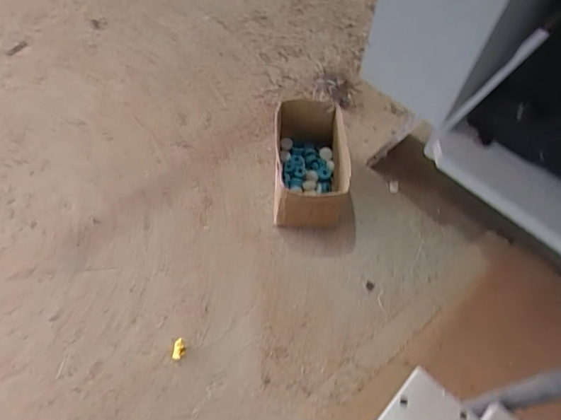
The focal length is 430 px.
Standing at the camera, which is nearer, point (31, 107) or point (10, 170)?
point (10, 170)

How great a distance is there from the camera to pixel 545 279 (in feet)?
3.339

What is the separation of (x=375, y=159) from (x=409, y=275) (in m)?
0.341

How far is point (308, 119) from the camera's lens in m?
1.117

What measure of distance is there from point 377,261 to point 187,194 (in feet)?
1.658

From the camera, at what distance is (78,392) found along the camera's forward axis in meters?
0.841

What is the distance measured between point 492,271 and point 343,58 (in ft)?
2.863

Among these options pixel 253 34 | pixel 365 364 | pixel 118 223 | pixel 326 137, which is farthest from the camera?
pixel 253 34

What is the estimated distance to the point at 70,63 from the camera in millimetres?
1284

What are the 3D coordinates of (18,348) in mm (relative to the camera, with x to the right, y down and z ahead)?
(-540, 286, 879)

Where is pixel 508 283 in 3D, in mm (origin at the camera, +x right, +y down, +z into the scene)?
(551, 177, 1031)

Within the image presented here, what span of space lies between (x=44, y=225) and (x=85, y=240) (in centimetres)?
11.9

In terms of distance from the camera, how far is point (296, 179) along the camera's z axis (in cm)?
113.5

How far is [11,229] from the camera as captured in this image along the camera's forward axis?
1.022 metres

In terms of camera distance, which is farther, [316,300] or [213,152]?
[213,152]

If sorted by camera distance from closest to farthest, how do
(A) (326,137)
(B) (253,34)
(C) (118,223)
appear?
(C) (118,223)
(A) (326,137)
(B) (253,34)

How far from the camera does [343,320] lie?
0.959 metres

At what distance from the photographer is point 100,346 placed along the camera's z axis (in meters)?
0.894

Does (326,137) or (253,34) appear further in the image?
(253,34)

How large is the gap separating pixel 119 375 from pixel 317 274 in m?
0.477

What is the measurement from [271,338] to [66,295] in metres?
0.458

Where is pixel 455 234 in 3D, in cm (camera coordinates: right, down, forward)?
(45.8, 6.4, 111.4)

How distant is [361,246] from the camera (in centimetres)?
104.5
